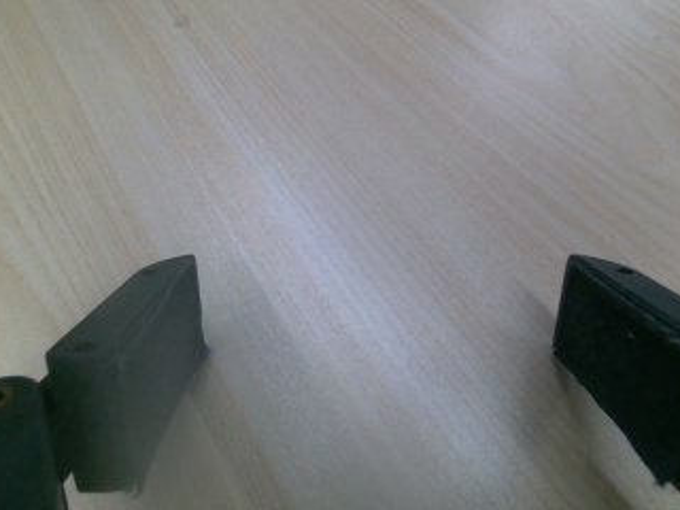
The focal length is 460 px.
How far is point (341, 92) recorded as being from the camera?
142 millimetres

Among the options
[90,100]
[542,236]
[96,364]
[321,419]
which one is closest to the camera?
[96,364]

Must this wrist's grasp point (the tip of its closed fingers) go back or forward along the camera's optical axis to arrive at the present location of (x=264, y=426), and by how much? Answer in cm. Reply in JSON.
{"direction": "back", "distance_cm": 1.7}

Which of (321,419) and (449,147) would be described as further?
(449,147)

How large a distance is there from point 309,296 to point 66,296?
0.058 metres

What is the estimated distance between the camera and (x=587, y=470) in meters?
0.090

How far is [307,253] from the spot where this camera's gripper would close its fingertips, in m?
0.018

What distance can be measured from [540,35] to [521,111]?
3.8 centimetres

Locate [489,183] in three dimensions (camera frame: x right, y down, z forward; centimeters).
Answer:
(4.0, -1.9, 12.5)

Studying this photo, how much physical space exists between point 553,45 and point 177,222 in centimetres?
13.2

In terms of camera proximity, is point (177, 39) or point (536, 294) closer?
point (536, 294)

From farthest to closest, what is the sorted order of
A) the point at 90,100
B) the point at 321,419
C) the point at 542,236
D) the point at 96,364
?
1. the point at 90,100
2. the point at 542,236
3. the point at 321,419
4. the point at 96,364

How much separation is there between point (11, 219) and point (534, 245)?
5.34 inches

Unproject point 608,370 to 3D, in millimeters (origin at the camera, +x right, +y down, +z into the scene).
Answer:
(43, 18, 73)

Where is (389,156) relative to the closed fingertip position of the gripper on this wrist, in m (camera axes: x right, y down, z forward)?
(0.006, -0.034, 0.017)

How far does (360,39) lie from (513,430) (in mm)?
127

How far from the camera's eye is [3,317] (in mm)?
108

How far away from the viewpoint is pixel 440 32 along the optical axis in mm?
156

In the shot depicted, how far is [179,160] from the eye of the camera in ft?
0.427

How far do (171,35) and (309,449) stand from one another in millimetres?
141

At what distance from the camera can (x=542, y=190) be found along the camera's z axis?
0.123 metres

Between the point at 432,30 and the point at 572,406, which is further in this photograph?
the point at 432,30

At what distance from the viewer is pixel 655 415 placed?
6.3 centimetres

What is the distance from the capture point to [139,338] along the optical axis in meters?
0.067

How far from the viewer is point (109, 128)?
136mm

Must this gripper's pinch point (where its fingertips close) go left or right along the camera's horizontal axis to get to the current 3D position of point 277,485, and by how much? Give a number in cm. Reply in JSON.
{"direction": "left", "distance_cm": 2.0}

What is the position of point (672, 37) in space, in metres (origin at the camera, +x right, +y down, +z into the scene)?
(0.111, -0.073, 0.154)
